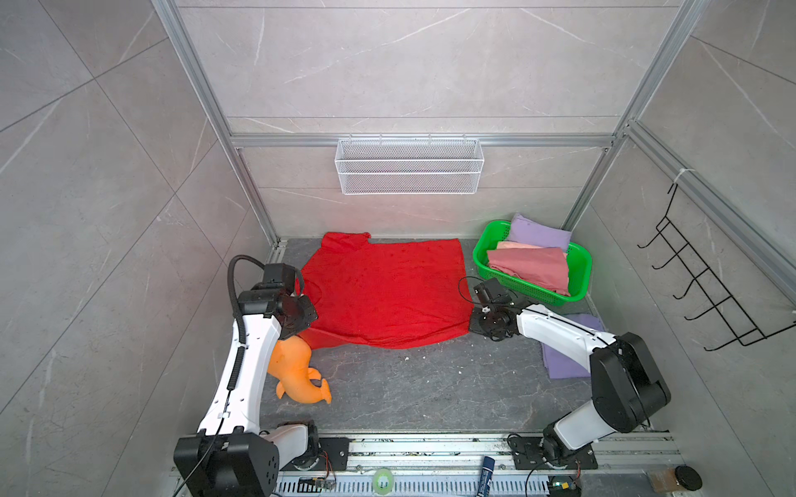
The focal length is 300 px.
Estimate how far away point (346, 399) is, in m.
0.84
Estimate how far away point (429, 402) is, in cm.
83.6
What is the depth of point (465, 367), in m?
0.90
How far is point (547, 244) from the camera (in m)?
1.08
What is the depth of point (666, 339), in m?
0.77
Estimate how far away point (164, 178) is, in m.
0.70
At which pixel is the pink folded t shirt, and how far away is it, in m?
(547, 269), 1.014 m
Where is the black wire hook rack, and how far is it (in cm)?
(682, 245), 72.8 cm
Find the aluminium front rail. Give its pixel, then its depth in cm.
(395, 454), 76.4 cm
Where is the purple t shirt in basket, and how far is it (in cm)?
(524, 230), 108.6 cm
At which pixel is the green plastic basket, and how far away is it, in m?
(579, 261), 1.050 m
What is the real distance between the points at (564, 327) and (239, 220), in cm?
103.1
